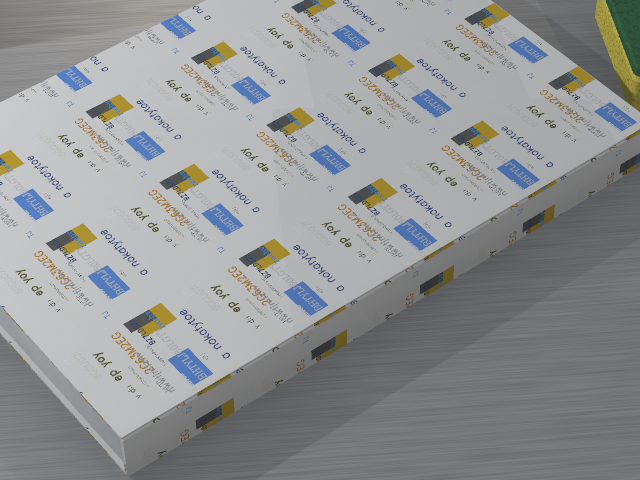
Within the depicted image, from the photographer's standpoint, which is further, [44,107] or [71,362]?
[44,107]

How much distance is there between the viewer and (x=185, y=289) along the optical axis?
2.368ft

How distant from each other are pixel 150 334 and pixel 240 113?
118 mm

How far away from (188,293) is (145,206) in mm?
48

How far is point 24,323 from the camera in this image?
2.334 feet

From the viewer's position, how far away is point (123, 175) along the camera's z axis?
76.3cm

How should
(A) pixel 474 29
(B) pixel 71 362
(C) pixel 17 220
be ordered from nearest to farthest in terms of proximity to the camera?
(B) pixel 71 362
(C) pixel 17 220
(A) pixel 474 29

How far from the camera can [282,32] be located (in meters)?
0.819

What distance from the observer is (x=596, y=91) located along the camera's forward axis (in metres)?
0.792

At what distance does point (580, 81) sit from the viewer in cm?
79.6

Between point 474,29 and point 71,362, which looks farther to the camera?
point 474,29

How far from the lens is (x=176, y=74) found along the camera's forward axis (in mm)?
802

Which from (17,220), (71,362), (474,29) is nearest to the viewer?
(71,362)

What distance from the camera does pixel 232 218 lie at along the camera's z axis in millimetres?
746

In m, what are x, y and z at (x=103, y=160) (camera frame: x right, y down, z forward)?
(-0.083, -0.031, 0.769)

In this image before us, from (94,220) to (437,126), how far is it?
139 millimetres

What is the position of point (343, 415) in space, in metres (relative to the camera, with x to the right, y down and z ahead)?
(0.008, 0.062, 0.707)

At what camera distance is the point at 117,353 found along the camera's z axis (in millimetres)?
701

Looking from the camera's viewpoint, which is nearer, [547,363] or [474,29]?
[547,363]

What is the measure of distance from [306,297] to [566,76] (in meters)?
0.156

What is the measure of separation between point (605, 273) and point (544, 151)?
5.4cm

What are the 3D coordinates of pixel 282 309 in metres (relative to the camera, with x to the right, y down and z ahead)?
(-0.013, 0.025, 0.714)

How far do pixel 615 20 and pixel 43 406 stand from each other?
0.286 meters
